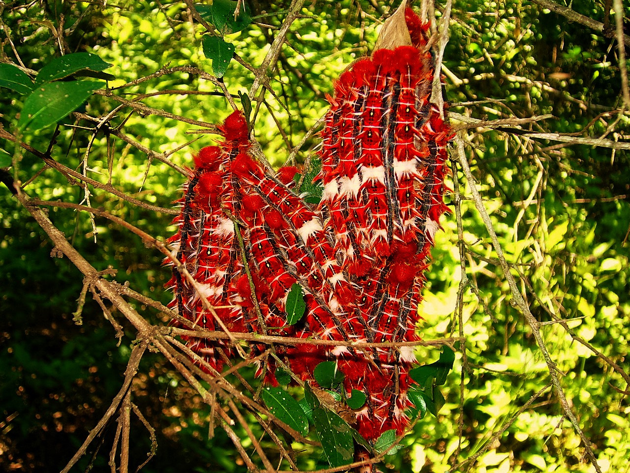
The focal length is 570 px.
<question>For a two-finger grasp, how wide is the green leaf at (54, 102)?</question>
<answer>The real width of the green leaf at (54, 102) is roughly 0.5 inches.</answer>
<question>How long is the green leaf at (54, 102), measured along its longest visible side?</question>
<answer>The object referred to as the green leaf at (54, 102) is roughly 1.1 inches long.</answer>
